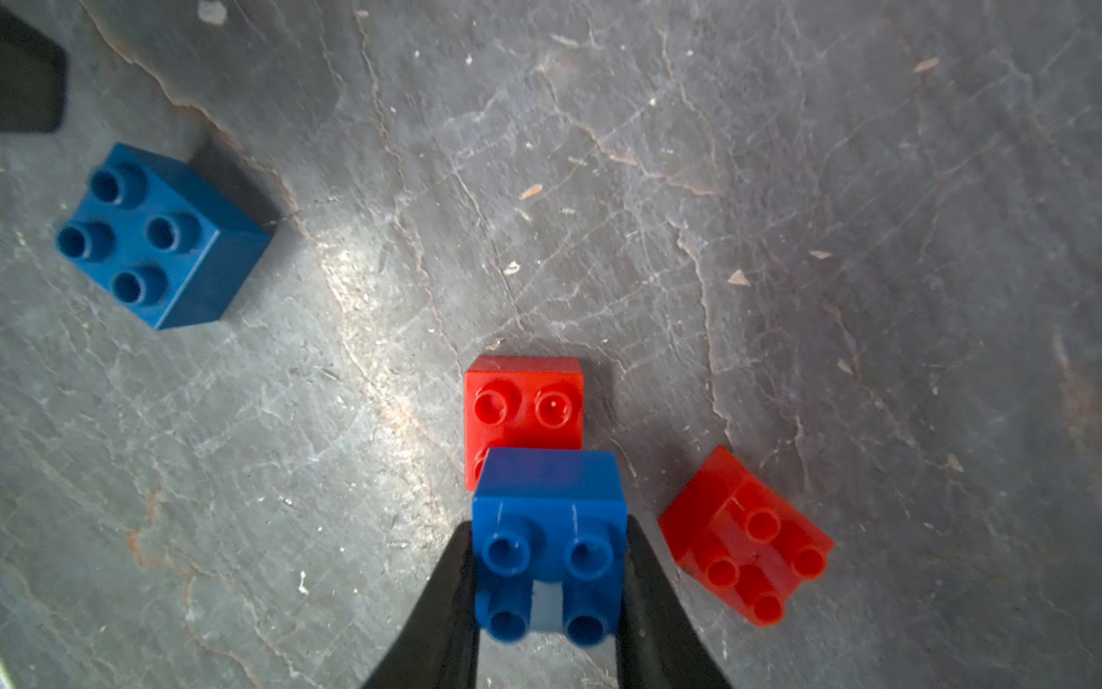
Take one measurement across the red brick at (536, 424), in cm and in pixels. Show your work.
True span ≈ 3.1 cm
Endpoints: (465, 424), (582, 424)
Span in pixels = 582 - 465 = 117 px
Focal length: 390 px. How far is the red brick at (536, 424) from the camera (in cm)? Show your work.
Distance from the camera = focal length * true span / span in pixels = 390 * 3.1 / 117 = 10.3 cm
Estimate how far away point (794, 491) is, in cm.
12.3
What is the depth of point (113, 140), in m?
0.113
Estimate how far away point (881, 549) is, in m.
0.126
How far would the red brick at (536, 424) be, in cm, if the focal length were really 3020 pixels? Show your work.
Distance from the camera = focal length * true span / span in pixels = 3020 * 3.1 / 117 = 80.0 cm
